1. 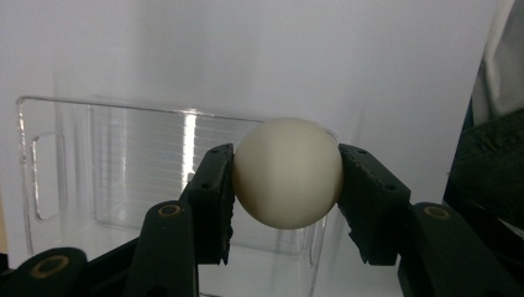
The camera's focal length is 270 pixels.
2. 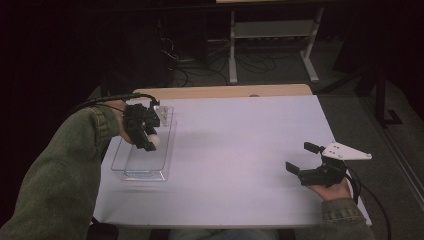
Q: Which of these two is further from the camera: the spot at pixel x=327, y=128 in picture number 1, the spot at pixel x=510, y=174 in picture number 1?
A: The spot at pixel x=510, y=174 in picture number 1 is deeper.
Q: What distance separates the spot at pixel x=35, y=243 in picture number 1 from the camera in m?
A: 0.359 m, roughly.
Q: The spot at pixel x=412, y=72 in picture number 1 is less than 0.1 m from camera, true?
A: No
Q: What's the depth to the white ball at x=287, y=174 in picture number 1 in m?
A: The camera is 0.076 m from the white ball at x=287, y=174 in picture number 1.
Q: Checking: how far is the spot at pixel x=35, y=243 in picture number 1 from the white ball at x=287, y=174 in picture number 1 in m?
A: ~0.438 m
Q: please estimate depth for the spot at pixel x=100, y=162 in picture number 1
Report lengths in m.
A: Looks like 0.314 m.
